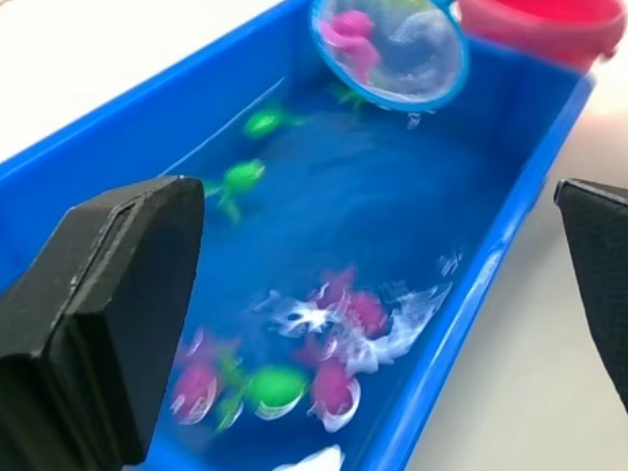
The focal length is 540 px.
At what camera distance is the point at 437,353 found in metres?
0.17

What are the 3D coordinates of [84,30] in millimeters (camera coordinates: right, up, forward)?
(-197, 177, 465)

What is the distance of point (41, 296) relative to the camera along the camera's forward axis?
0.201 feet

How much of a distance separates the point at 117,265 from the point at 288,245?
203mm

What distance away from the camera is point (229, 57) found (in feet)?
0.93

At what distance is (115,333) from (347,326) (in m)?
0.18

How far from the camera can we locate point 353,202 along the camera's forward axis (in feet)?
0.95

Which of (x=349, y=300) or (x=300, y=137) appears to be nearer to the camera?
(x=349, y=300)

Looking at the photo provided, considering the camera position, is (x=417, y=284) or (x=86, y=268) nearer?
(x=86, y=268)

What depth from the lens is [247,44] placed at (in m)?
0.29

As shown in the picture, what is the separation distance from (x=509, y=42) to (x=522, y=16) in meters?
0.02

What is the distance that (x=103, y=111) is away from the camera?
0.785 feet

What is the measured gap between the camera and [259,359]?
0.22 meters

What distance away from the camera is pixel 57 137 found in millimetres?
227

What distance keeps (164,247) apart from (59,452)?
0.093 feet

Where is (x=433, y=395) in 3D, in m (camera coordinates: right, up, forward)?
(0.037, -0.049, 0.161)

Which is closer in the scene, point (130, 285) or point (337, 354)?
point (130, 285)

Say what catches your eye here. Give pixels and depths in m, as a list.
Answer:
- tub (94, 155): 0.241 m
